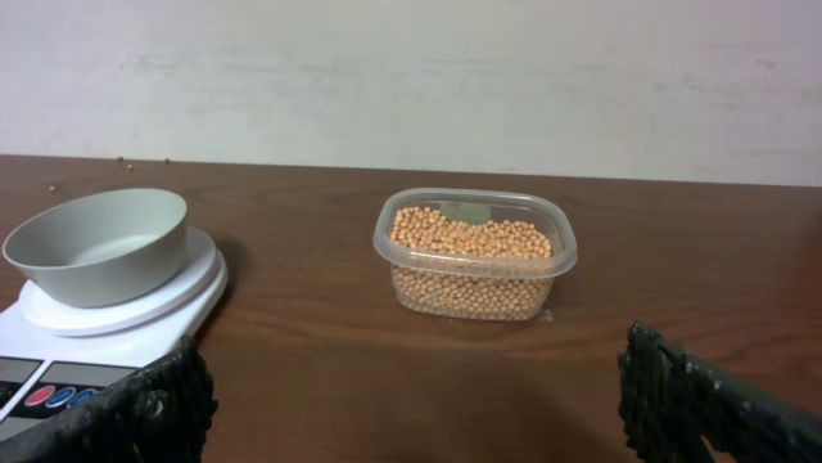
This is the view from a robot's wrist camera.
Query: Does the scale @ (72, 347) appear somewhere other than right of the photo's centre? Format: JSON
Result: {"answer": "yes"}
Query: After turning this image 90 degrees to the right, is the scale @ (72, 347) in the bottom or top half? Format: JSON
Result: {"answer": "top"}
